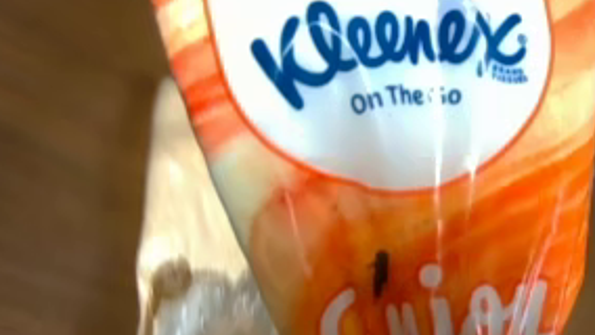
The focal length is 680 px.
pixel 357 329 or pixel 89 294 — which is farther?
pixel 89 294

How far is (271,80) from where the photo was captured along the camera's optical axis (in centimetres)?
7.6

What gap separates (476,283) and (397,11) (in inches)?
1.20

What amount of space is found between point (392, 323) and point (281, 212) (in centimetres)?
1.7

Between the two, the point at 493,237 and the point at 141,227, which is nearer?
the point at 493,237

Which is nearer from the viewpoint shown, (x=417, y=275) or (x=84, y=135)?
(x=417, y=275)

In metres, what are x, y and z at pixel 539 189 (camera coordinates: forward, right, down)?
(0.072, 0.027, 0.002)

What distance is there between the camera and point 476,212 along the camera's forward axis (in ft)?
0.232

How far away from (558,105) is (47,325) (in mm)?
366

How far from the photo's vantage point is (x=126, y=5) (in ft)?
1.365

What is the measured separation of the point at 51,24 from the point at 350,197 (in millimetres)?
361

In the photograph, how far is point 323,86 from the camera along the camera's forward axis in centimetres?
7.5

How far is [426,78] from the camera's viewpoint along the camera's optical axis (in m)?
0.072

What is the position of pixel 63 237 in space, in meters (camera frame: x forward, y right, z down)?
(0.397, -0.121, 0.037)

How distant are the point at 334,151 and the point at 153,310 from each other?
0.348 m

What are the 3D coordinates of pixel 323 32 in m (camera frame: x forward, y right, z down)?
(0.075, 0.003, -0.015)

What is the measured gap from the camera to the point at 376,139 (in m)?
0.073

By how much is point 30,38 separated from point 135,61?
53 millimetres

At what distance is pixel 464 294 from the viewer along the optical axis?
7.0cm

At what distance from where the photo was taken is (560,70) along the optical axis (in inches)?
2.90

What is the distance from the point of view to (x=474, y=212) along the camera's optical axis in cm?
7.1
